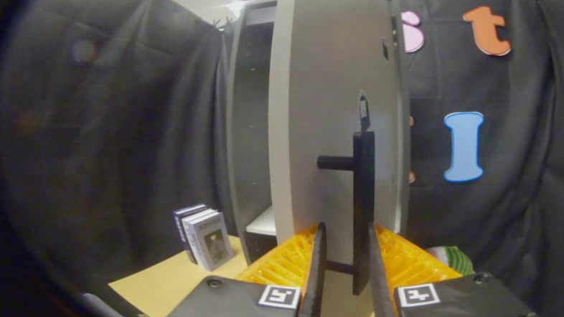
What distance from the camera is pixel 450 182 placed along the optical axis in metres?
0.708

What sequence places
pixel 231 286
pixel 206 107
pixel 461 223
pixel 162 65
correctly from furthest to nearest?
pixel 206 107 > pixel 162 65 > pixel 461 223 > pixel 231 286

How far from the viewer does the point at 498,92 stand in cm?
53.0

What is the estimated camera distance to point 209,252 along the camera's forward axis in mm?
764

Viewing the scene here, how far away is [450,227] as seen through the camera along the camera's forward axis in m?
0.732

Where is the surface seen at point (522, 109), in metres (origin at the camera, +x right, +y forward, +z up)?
(0.821, 0.477, 0.174)

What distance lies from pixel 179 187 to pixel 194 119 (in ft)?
1.210

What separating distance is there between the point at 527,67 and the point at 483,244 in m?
0.863

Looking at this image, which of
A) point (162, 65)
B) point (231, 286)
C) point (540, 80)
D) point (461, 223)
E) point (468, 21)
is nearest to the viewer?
point (231, 286)

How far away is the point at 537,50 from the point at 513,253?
1002 mm

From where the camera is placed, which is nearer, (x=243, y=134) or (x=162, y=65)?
(x=243, y=134)

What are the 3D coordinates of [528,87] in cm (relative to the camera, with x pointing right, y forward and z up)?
(84.3, 44.1, 26.6)

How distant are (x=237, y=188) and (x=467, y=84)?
2.723ft

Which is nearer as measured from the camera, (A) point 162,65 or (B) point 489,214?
(B) point 489,214

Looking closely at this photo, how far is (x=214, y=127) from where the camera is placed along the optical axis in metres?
1.172

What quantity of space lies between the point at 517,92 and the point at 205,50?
1428mm

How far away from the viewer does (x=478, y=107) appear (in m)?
0.590

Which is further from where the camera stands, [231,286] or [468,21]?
[468,21]

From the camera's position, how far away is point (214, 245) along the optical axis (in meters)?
0.791

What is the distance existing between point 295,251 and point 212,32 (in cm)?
132.0

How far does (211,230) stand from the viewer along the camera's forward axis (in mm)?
782

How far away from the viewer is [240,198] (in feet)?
1.745

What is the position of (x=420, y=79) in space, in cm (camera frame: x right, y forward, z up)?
(49.2, 69.7, 32.9)
